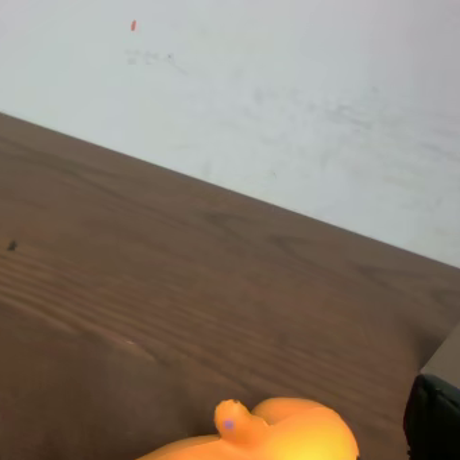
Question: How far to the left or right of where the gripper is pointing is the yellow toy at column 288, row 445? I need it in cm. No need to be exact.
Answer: right: 5

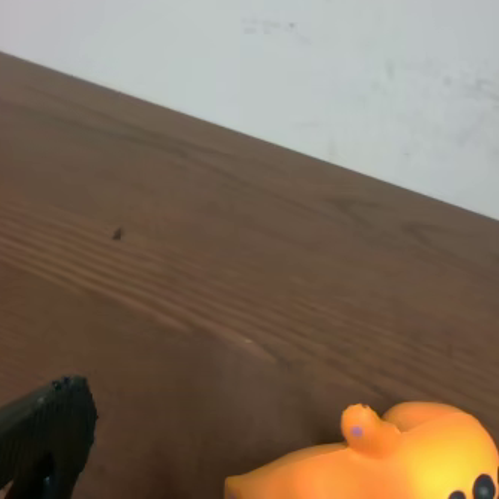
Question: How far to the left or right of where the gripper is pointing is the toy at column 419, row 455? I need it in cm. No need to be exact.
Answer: right: 5

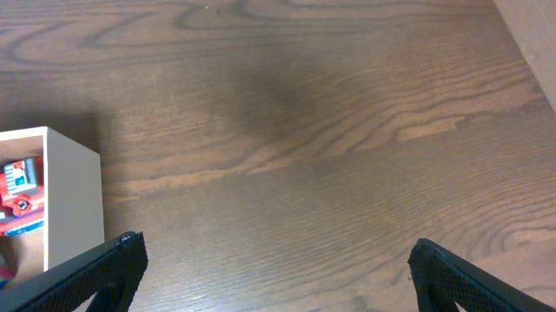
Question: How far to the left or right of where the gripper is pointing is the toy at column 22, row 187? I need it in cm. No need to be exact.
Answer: left: 24

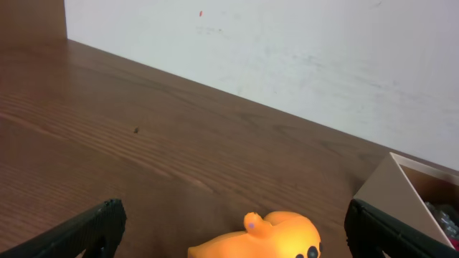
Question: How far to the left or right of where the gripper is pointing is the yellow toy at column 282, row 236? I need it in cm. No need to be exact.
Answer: right: 5

